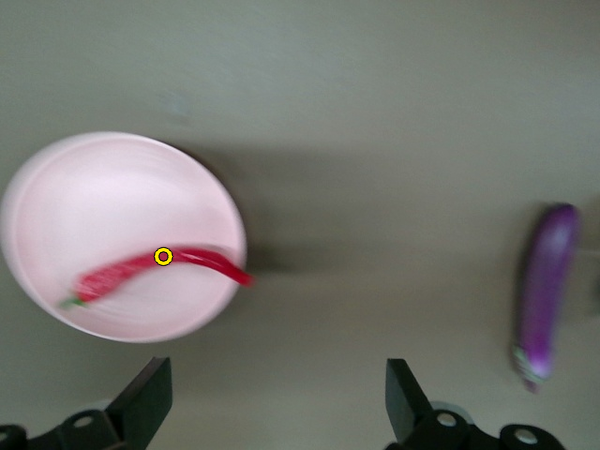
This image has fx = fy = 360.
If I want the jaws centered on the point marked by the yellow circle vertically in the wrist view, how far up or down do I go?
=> 21 mm up.
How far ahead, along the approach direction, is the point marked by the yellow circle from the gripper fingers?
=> ~179 mm.
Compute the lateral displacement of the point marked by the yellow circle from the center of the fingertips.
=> 121 mm left.
